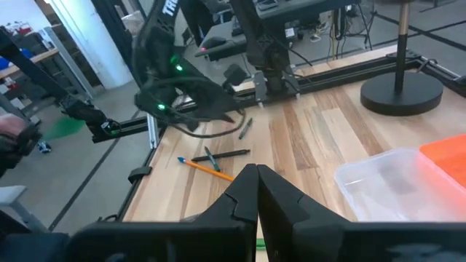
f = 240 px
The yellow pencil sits 414mm from the gripper's fingertips.
